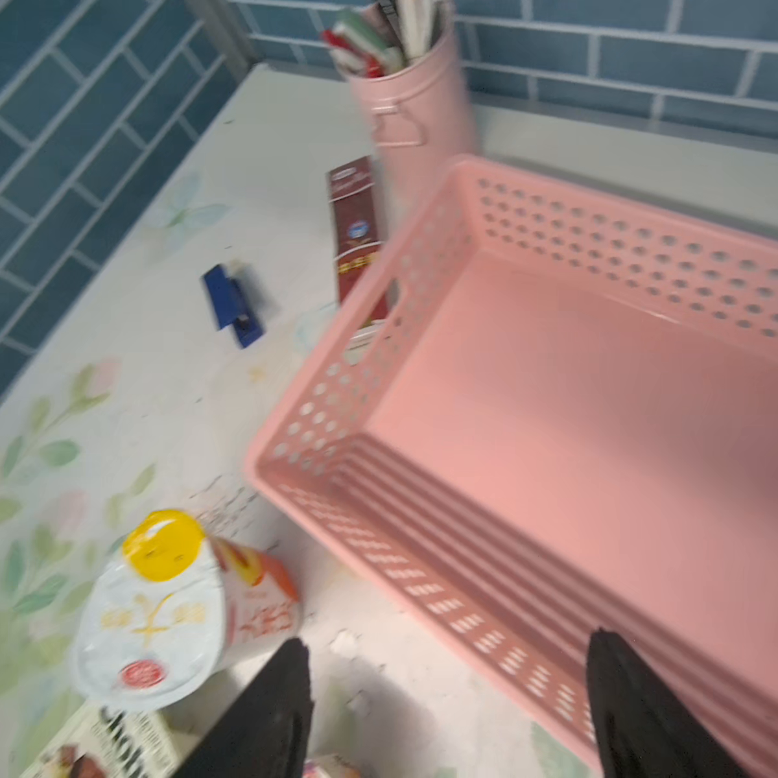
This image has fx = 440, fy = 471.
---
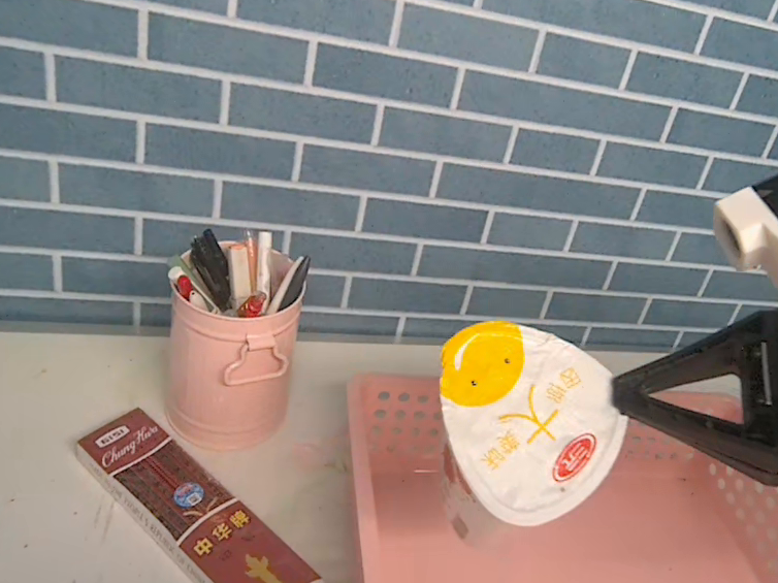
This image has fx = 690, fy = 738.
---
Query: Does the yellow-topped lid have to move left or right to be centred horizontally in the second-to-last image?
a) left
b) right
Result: b
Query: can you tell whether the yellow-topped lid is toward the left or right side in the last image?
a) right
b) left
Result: a
